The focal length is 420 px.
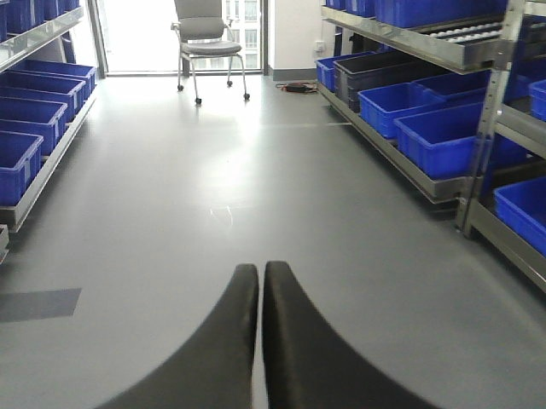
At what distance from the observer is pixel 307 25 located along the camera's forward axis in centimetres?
405.5

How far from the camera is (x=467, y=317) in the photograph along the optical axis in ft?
4.472

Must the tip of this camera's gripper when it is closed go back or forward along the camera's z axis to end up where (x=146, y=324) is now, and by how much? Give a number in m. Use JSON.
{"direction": "forward", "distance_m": 1.244}

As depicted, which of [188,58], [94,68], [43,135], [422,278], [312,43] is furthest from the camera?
[312,43]

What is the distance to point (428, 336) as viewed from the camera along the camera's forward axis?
4.256 feet

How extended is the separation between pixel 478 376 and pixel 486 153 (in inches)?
33.18

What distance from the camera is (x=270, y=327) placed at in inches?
3.89

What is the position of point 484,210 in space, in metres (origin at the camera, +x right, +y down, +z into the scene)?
(0.852, 0.094, 1.628)

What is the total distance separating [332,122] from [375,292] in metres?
1.794

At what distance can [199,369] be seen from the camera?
6.7 centimetres

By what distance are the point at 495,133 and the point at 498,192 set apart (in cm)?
22.9

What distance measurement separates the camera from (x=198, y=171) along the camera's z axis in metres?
2.366

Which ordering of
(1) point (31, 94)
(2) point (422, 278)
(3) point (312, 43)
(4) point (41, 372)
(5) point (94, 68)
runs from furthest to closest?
(3) point (312, 43) → (5) point (94, 68) → (1) point (31, 94) → (2) point (422, 278) → (4) point (41, 372)

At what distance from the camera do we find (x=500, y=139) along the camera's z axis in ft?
5.260

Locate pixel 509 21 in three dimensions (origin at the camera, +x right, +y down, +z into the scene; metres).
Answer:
(0.842, -0.560, 1.441)

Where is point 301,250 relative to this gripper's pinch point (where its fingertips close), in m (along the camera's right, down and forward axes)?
(0.158, 0.233, 1.586)

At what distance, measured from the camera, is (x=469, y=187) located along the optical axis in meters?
1.723

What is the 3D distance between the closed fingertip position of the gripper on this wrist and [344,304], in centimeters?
138.6

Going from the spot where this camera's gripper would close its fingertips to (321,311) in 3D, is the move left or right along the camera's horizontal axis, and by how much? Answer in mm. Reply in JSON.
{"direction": "right", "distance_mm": 195}

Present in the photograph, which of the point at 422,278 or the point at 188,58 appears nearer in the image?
the point at 422,278

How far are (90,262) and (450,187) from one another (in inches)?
58.78

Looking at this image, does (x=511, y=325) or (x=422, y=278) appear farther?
(x=422, y=278)

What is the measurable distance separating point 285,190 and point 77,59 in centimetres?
216.4

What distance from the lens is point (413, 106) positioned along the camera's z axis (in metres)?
2.464

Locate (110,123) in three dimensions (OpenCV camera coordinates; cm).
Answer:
(-112.9, -46.4, 313.4)

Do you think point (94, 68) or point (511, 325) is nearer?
point (511, 325)

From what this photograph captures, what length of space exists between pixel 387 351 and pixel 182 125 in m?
2.251
